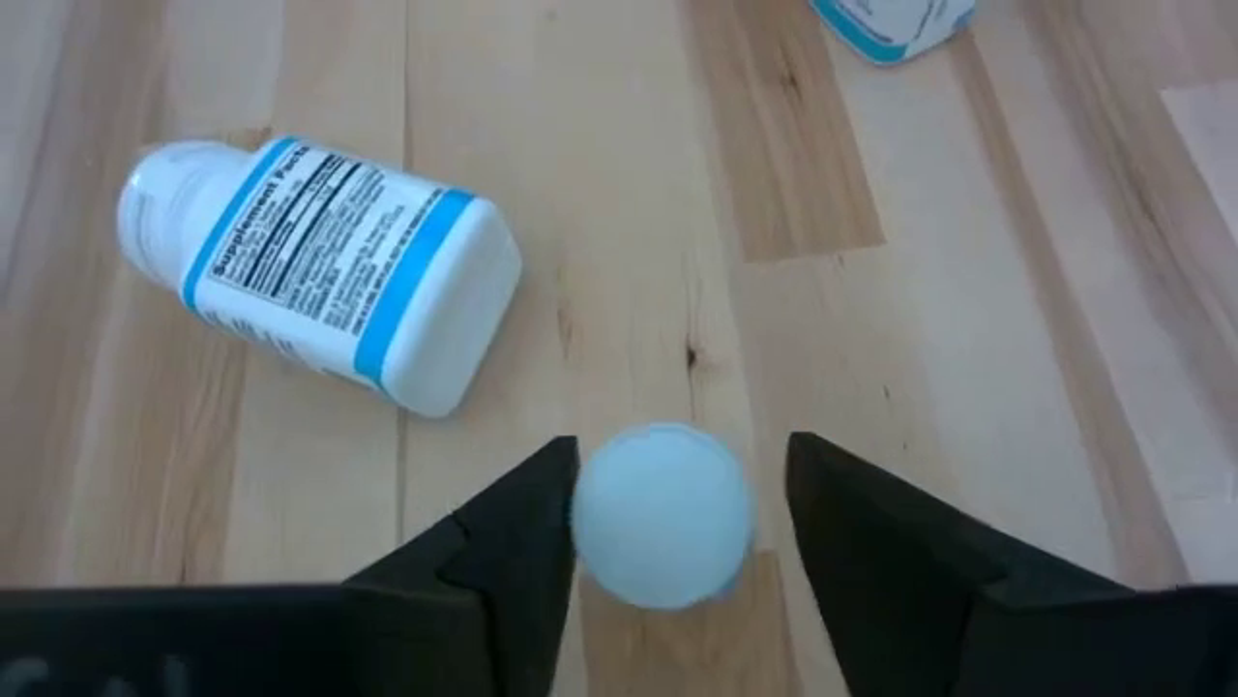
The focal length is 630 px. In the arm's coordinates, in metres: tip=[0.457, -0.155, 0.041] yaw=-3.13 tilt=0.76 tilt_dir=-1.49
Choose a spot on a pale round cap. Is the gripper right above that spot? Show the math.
Pale round cap: at (664, 496)
Where the gripper would land: (683, 464)
Gap right in the picture ~ -0.003 m
Gap up in the picture ~ -0.009 m
Picture right, in the arm's axes = (cos(yaw), sin(yaw)) = (cos(-3.13), sin(-3.13)) = (-1.000, -0.012)
Picture up, in the arm's axes = (-sin(yaw), cos(yaw)) = (0.012, -1.000)
Move = gap right * picture right + gap up * picture up = -0.003 * (-1.000, -0.012) + (-0.009) * (0.012, -1.000) = (0.003, 0.009) m
Goal = tip + move = (0.457, -0.155) + (0.003, 0.009) = (0.460, -0.146) m
Length of the move = sqrt(0.003**2 + 0.009**2) = 0.009 m
Lined up (within 0.02 m)? 0.009 < 0.02, so yes
